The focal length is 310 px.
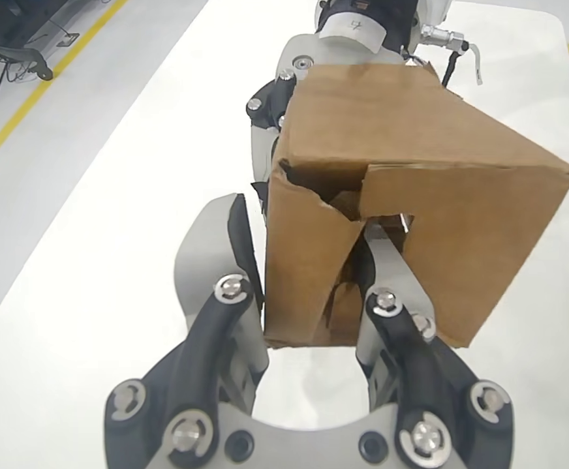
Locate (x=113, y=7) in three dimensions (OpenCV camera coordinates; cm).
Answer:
(-107.4, -142.0, 192.0)

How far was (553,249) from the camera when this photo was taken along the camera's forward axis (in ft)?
0.922

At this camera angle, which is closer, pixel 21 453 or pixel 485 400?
pixel 485 400

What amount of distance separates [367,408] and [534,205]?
23.1 cm

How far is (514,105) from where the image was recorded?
355 millimetres

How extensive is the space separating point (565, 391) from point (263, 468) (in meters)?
0.306

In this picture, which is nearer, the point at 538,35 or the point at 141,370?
the point at 141,370

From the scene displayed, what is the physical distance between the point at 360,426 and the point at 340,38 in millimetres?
201

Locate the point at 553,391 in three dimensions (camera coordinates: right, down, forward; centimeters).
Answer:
(22.3, 13.1, 23.5)

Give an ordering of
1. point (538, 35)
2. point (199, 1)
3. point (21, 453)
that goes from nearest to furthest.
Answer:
point (21, 453)
point (538, 35)
point (199, 1)

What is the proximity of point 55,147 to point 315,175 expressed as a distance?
1758 mm

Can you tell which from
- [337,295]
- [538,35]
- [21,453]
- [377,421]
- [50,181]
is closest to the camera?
[377,421]

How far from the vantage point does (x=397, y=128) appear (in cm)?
9.8

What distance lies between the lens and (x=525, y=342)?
0.834 feet

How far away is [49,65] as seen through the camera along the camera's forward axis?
5.799 feet

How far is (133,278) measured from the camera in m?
0.347

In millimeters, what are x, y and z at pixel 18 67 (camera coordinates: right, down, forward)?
(-1593, -995, 1849)

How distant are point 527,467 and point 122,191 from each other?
490 millimetres

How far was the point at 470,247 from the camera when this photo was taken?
97 mm

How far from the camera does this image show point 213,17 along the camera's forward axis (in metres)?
0.532

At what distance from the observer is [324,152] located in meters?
0.085

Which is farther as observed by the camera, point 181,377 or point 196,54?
point 196,54

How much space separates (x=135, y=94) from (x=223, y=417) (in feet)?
5.652
